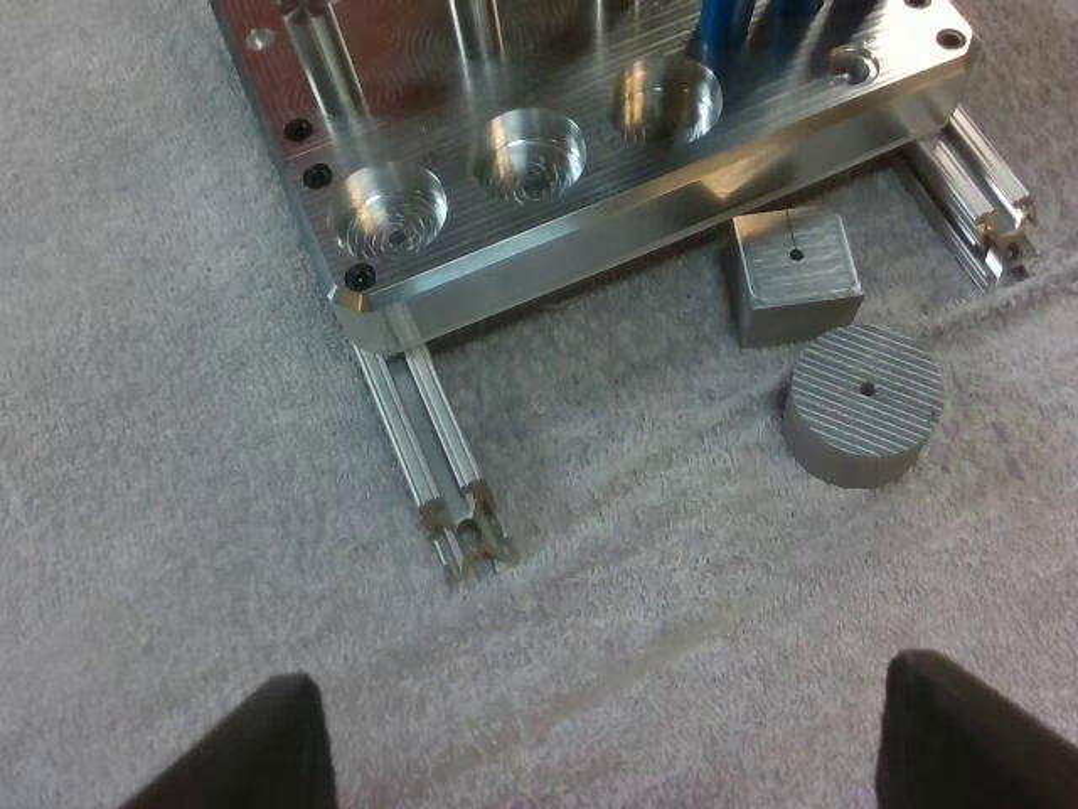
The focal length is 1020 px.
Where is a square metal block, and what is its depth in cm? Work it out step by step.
Location: (795, 285)
Opposite edges: (731, 286), (853, 263)
Apparent span = √((853 − 731)² + (286 − 263)²) = 124 px
Physical span ≈ 4.3 cm
Depth = focal length × physical span ÷ apparent span = 1020 × 4.3 ÷ 124 = 35.4 cm
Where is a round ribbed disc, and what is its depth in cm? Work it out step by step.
Location: (866, 388)
Opposite edges: (824, 480), (897, 333)
Apparent span = √((897 − 824)² + (480 − 333)²) = 164 px
Physical span ≈ 5.5 cm
Depth = focal length × physical span ÷ apparent span = 1020 × 5.5 ÷ 164 = 34.2 cm
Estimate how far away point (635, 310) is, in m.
0.39
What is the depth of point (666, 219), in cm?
36.4
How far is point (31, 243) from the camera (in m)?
0.42
